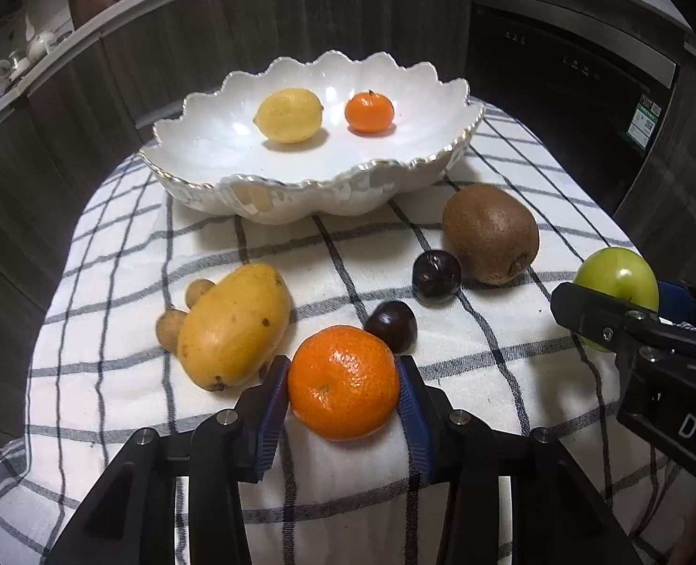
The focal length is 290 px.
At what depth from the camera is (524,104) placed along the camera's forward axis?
0.479 m

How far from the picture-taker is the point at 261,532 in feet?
0.303

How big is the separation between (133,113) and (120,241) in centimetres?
71.1

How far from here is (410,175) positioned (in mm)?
150

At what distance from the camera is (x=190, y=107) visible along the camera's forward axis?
23.0cm

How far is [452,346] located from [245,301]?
107 mm

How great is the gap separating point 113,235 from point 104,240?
0.012m

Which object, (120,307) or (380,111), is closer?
(120,307)

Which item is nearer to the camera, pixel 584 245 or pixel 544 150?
pixel 584 245

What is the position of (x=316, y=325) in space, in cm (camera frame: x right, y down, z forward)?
(-1.7, 2.4, 15.6)

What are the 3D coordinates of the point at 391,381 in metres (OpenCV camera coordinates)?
(0.016, 0.036, 0.102)

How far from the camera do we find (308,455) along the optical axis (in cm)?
11.6

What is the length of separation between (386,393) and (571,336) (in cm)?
13.4

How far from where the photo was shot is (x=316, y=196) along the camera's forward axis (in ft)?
0.459

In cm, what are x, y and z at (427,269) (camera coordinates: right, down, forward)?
(4.2, -0.7, 15.0)

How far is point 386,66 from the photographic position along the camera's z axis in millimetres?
263

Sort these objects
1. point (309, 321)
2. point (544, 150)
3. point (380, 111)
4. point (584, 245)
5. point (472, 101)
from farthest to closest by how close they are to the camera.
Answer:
point (472, 101)
point (544, 150)
point (380, 111)
point (584, 245)
point (309, 321)

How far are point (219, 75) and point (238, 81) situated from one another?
1.634ft

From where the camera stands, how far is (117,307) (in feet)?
0.548

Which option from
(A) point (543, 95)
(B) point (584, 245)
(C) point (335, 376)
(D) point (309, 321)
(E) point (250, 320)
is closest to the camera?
(C) point (335, 376)

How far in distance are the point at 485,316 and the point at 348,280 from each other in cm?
8.3

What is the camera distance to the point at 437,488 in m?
0.104

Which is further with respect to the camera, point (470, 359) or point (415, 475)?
point (470, 359)
